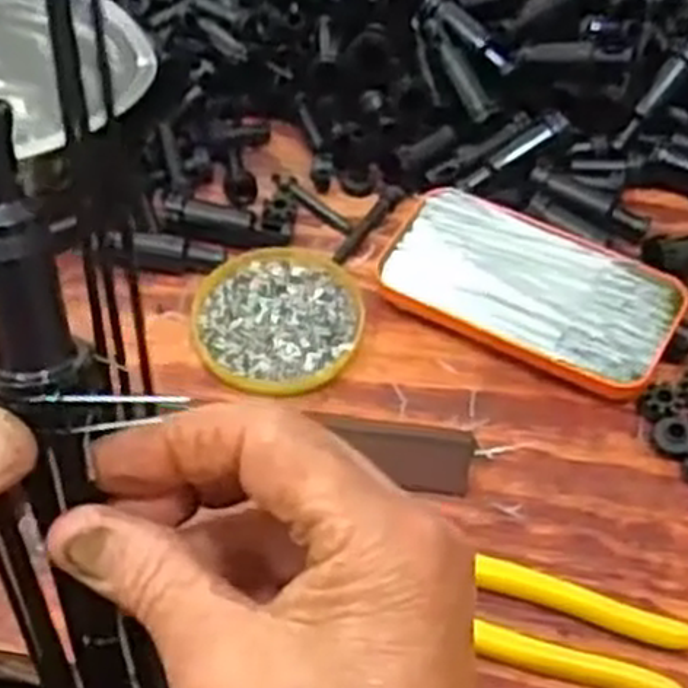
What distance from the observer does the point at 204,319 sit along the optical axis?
54.9 cm

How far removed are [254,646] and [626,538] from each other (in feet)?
0.966

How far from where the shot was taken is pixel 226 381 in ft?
1.744

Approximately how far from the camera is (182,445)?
0.252 meters

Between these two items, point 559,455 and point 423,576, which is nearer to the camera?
point 423,576

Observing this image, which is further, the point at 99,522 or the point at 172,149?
the point at 172,149

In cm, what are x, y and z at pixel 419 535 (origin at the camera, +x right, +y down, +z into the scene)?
(1.6, 4.2, 23.7)

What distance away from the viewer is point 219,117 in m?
0.635

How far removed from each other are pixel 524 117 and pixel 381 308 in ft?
0.466

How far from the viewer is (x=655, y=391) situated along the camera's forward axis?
20.58 inches

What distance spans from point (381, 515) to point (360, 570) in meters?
0.013

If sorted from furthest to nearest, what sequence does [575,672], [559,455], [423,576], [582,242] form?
[582,242] → [559,455] → [575,672] → [423,576]

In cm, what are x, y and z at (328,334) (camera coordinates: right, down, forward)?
(-0.8, -0.4, 54.7)

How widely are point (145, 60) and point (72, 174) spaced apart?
0.234 ft

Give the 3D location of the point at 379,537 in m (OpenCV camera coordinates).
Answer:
(0.008, 0.042, 0.234)

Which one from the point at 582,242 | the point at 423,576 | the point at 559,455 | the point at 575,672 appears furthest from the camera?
the point at 582,242

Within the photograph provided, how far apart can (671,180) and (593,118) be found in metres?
0.054

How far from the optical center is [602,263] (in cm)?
55.7

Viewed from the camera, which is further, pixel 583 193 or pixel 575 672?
pixel 583 193

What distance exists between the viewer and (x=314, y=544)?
23.6 cm

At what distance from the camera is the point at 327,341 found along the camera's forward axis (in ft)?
1.783

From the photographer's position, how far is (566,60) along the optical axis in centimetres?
61.9

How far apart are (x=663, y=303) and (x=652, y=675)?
19.4 cm
